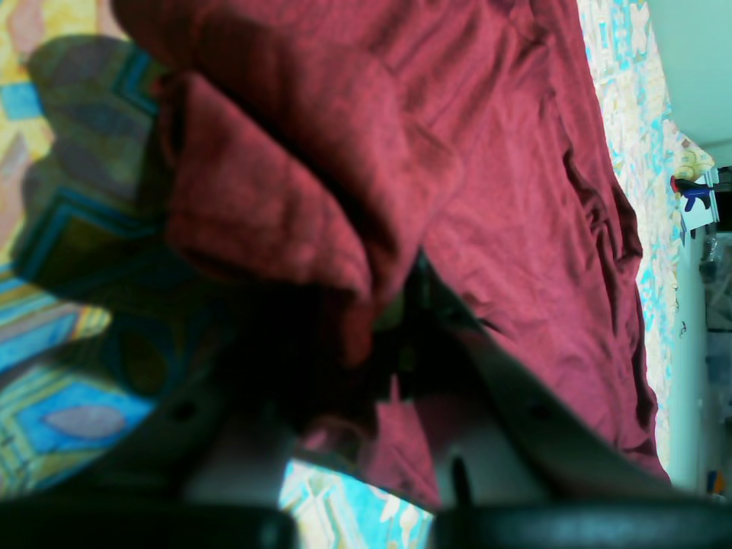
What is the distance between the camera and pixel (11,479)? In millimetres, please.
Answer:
91 millimetres
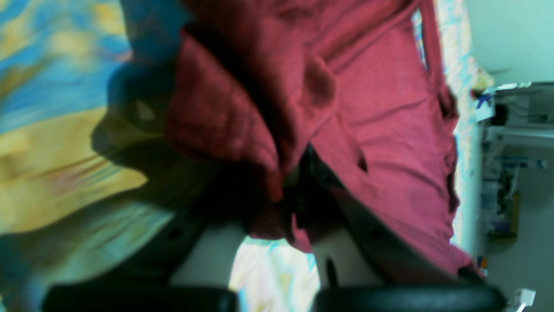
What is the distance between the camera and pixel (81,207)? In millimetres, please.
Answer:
82 millimetres
